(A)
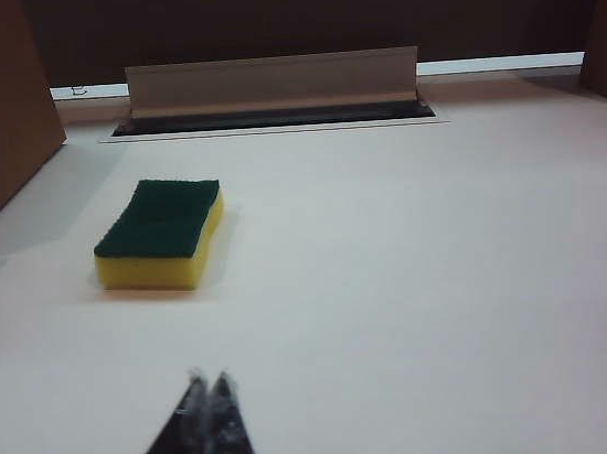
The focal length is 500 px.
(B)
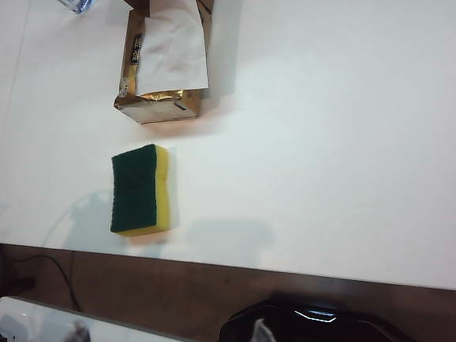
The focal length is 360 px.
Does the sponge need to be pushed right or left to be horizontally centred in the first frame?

right

